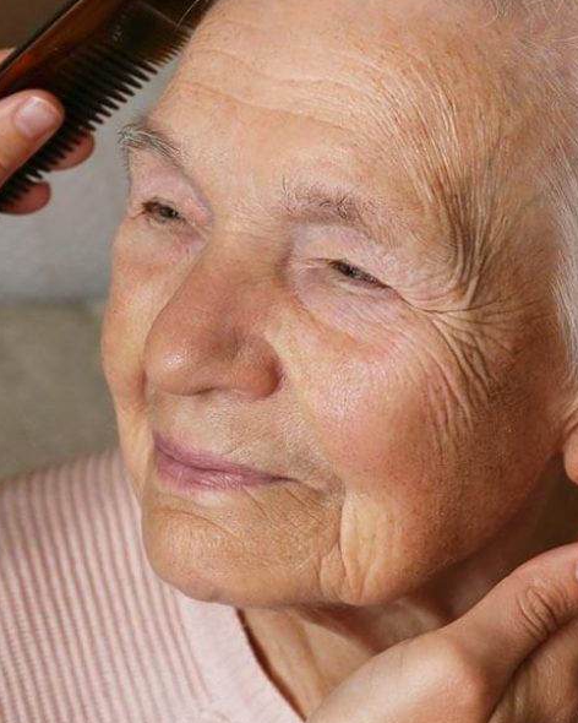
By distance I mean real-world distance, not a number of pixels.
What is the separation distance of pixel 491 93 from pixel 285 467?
28 cm

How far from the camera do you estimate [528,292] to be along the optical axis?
1.10m

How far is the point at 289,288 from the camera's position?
1.08 meters

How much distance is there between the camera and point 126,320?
1161 mm

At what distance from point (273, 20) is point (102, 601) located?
506 millimetres

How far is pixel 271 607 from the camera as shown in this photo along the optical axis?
1.13 metres

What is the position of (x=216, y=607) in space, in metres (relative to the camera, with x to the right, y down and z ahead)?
(-0.06, 0.19, 1.28)

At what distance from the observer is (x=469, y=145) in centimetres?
105

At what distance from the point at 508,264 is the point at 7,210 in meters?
0.43

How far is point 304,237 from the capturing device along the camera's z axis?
3.51ft

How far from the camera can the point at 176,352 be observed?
105cm

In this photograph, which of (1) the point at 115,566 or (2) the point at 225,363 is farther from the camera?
(1) the point at 115,566

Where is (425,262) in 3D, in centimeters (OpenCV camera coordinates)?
(9, -6, 106)

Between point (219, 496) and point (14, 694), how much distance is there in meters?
0.33

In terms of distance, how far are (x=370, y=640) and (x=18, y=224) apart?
0.81m

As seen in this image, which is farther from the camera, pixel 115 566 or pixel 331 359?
pixel 115 566

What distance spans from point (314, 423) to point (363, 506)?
2.7 inches

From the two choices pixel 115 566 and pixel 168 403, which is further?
pixel 115 566

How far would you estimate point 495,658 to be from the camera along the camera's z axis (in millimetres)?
971

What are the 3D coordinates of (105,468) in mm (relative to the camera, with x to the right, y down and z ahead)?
(-156, 91, 1391)

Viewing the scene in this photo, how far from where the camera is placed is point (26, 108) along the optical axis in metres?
1.16
